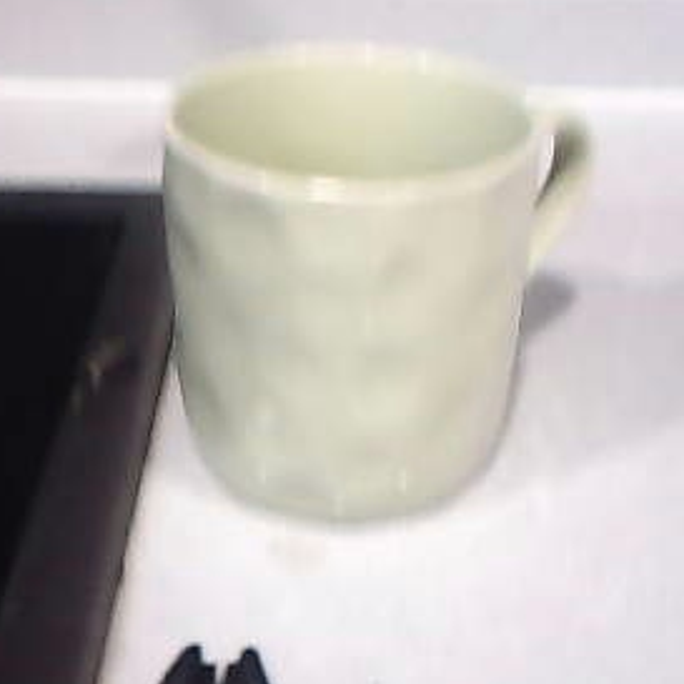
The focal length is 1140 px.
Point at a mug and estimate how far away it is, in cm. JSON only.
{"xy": [362, 206], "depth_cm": 23.5}
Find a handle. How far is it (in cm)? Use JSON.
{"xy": [572, 144], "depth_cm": 31.7}
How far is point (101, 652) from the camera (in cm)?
24.3
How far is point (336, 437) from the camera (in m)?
0.269
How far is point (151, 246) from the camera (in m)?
0.393
